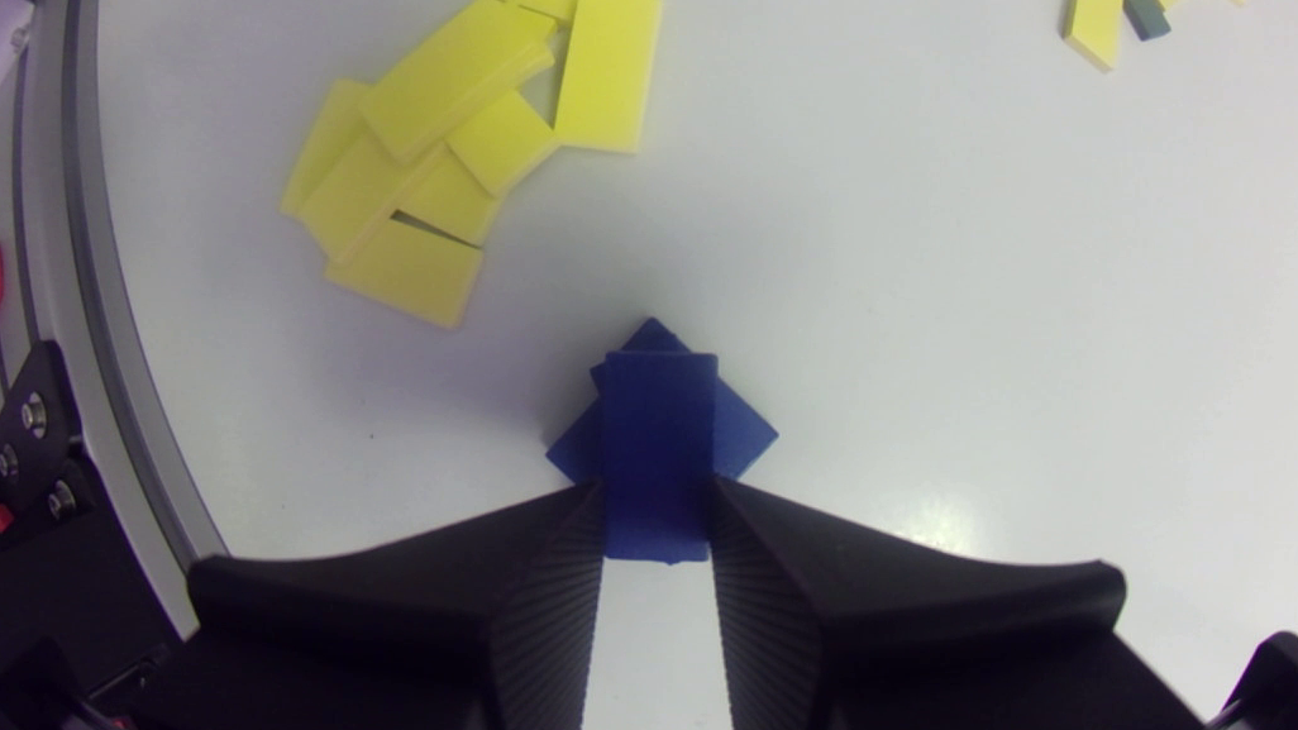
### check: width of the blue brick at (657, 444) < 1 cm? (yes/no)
No

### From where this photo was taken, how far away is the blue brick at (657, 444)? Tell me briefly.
Somewhere near 13.1 cm.

